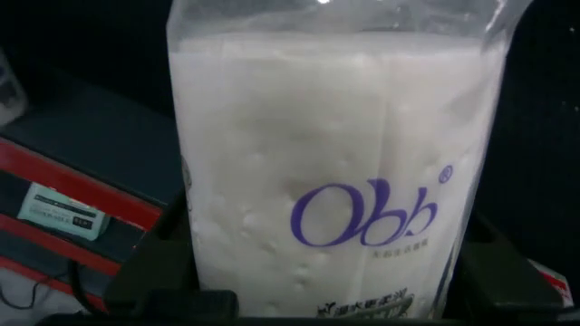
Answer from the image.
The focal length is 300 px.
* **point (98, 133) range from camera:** 41.1 cm.
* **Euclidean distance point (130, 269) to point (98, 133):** 40.7 cm.
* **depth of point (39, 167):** 38.2 cm.
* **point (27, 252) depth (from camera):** 91.2 cm.
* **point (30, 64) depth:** 43.9 cm.
